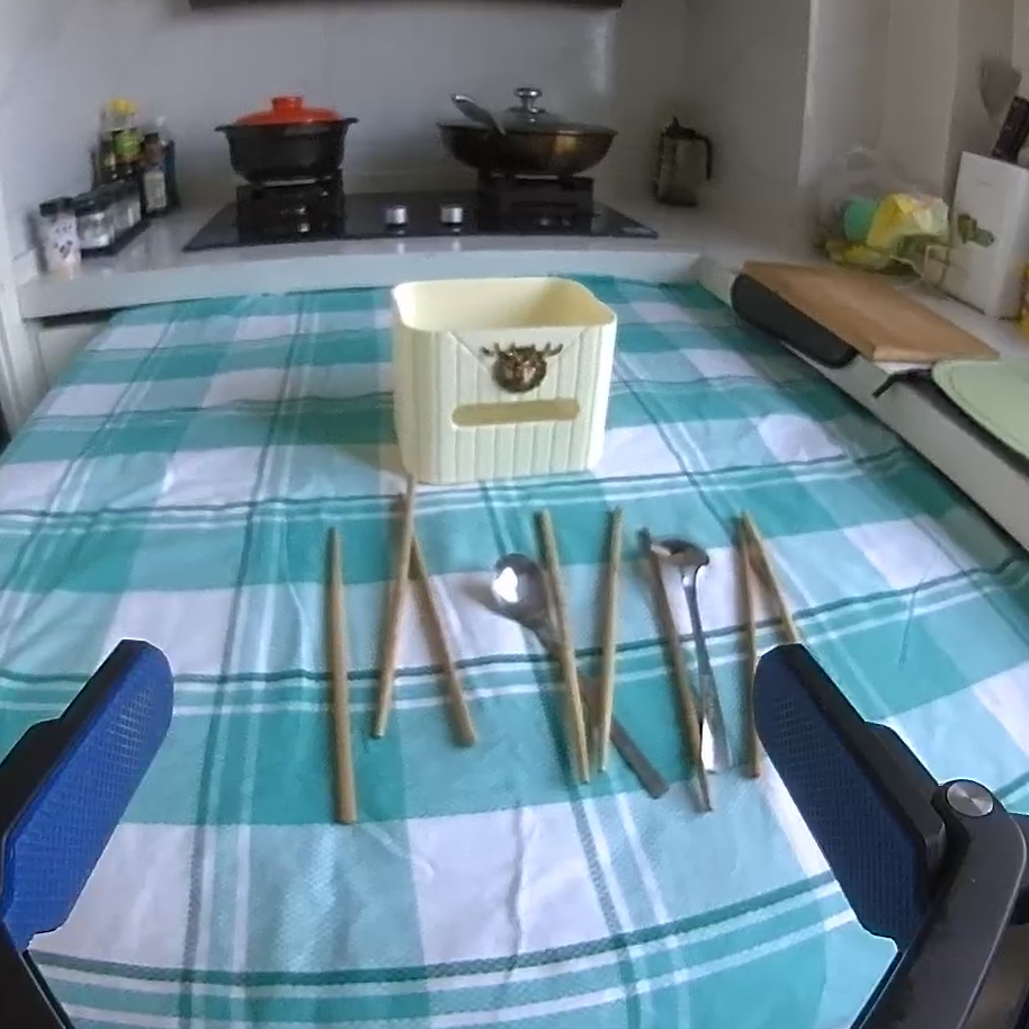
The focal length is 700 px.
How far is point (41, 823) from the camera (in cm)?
6.5
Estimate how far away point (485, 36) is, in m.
1.275
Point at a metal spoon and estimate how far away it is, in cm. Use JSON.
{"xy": [686, 556], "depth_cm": 44.6}
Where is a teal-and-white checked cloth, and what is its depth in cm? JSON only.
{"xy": [522, 953], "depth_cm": 22.1}
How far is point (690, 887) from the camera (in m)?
0.244
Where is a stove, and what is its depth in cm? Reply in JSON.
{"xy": [504, 205], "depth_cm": 112.8}
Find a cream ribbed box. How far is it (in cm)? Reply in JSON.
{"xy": [504, 368], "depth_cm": 48.6}
